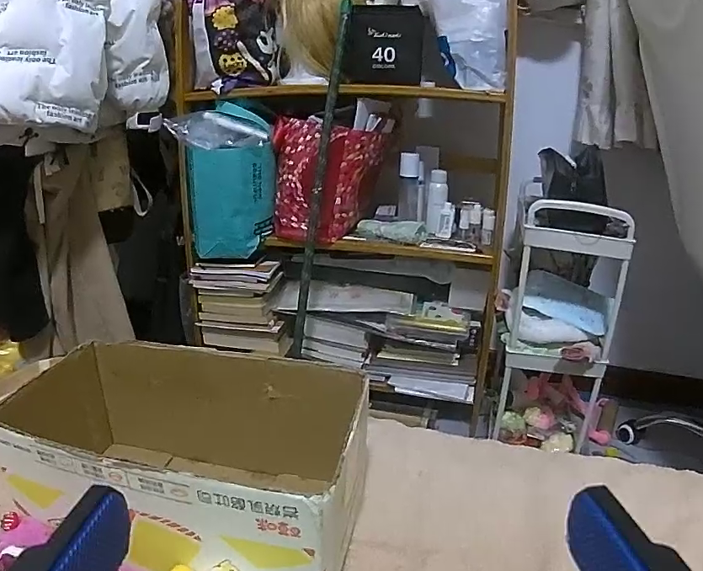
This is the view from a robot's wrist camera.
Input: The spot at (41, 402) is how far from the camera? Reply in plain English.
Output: The estimated depth of the spot at (41, 402) from the camera is 33.7 cm.
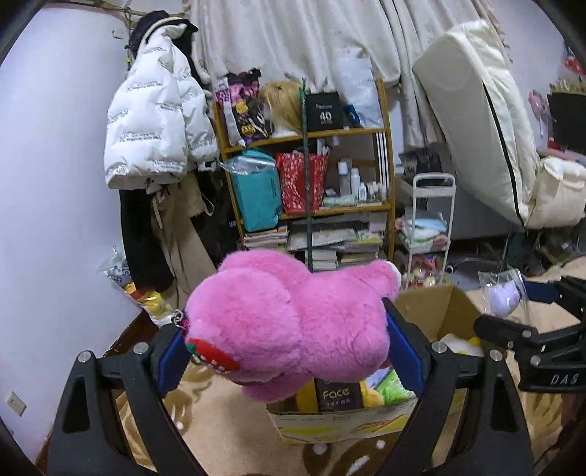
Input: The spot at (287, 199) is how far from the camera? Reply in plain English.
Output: The estimated depth of the spot at (287, 199) from the camera is 92.3 cm.
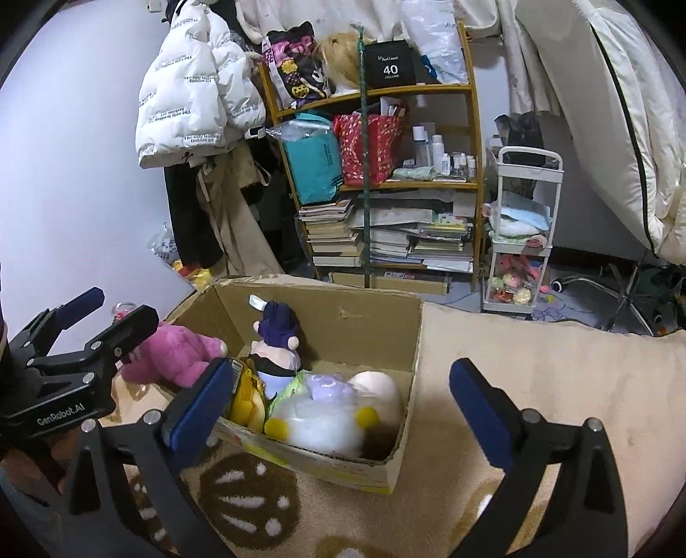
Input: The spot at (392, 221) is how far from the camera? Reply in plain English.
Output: The estimated depth of the spot at (392, 221) from the camera is 92.1 cm.
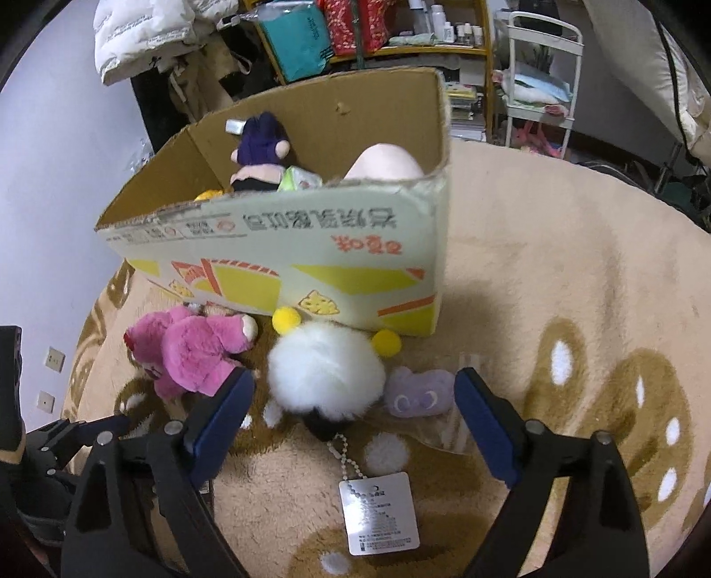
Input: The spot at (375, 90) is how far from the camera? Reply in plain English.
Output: The estimated depth of the spot at (375, 90) from the camera is 15.5 cm.
